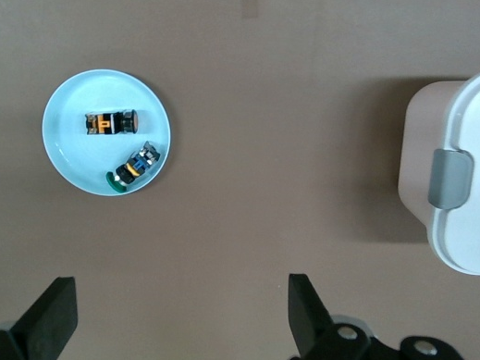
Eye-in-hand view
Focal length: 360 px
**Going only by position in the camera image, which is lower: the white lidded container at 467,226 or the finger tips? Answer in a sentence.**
In the camera image, the finger tips appear lower than the white lidded container at 467,226.

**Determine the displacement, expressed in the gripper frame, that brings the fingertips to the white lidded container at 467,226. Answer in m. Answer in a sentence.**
It's 0.294 meters to the right, 0.044 meters down and 0.220 meters forward in the gripper's frame.

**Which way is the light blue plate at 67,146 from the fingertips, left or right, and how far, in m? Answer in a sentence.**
Seen from the wrist camera, the light blue plate at 67,146 is offset from the fingertips by 0.198 meters to the left.

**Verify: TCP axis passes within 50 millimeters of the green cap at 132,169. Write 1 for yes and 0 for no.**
0

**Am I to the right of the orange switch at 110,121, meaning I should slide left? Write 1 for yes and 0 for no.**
1

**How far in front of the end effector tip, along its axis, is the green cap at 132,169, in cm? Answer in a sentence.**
The approach-axis offset between the TCP and the green cap at 132,169 is 34.2 centimeters.

